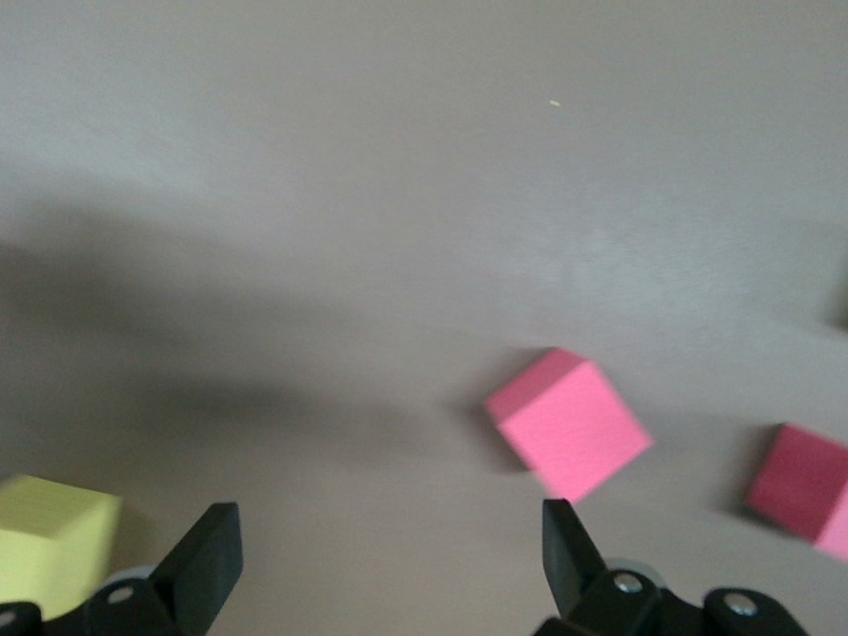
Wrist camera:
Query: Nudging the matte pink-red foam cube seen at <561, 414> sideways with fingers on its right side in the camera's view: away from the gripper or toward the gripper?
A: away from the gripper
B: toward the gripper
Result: B: toward the gripper
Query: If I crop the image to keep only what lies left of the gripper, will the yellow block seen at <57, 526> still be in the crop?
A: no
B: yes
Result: B: yes
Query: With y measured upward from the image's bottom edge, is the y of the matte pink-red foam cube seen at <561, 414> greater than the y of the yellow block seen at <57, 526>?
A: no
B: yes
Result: B: yes
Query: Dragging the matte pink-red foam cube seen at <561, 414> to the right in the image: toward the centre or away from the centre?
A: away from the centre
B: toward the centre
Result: A: away from the centre
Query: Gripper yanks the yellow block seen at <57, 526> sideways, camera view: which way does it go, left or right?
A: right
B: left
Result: A: right
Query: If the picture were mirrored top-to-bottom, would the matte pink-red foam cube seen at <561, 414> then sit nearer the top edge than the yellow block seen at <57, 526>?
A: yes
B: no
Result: B: no
